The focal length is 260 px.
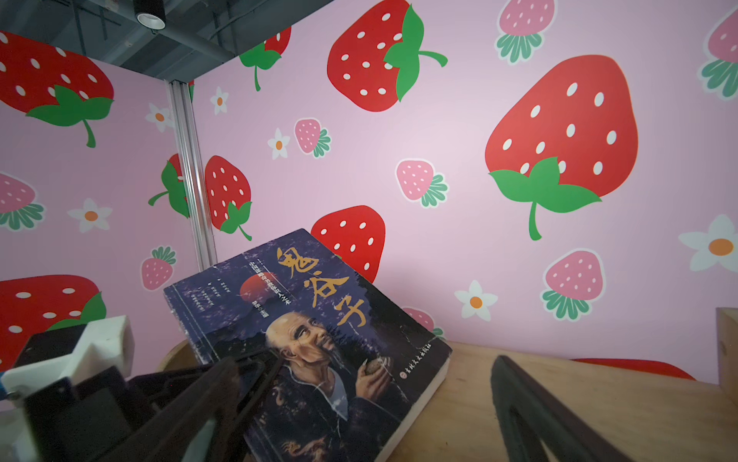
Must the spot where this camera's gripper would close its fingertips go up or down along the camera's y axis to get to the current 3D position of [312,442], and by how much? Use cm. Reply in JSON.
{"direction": "down", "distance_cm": 6.5}

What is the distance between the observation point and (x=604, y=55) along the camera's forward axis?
322 mm

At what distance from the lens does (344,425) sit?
157 mm

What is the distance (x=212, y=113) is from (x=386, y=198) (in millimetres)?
508

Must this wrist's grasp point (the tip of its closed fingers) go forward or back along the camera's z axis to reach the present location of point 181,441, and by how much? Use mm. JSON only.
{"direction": "back", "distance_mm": 27}

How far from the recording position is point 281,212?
0.593 metres

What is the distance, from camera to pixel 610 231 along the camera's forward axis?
0.338 metres

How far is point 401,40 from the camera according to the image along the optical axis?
1.428ft

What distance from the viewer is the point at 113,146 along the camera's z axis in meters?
0.549

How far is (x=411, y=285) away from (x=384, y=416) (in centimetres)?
31.7

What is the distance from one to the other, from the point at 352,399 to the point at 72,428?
5.10 inches

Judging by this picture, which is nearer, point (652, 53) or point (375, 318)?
point (375, 318)

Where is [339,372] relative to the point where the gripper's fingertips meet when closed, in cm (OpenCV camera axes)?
(-1.7, 4.7, 8.9)

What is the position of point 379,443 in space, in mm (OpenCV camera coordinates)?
(9, 119, 152)

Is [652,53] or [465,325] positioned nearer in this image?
[652,53]

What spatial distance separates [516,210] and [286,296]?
34.2cm

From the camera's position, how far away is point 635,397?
17.5 centimetres

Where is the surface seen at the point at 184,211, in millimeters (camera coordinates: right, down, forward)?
(-463, -33, 663)

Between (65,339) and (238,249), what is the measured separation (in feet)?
1.745

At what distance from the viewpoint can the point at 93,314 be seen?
1.637 feet

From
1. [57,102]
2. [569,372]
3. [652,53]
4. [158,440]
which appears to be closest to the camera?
[158,440]

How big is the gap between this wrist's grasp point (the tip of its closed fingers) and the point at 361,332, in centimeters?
12.2

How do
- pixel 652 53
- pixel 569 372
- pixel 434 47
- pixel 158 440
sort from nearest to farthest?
pixel 158 440 → pixel 569 372 → pixel 652 53 → pixel 434 47

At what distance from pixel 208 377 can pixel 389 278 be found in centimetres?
42.3

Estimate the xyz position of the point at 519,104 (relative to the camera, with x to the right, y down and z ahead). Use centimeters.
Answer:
(22.0, -16.2, 36.9)

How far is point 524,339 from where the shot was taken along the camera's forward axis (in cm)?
39.8

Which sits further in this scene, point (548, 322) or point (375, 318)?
point (548, 322)
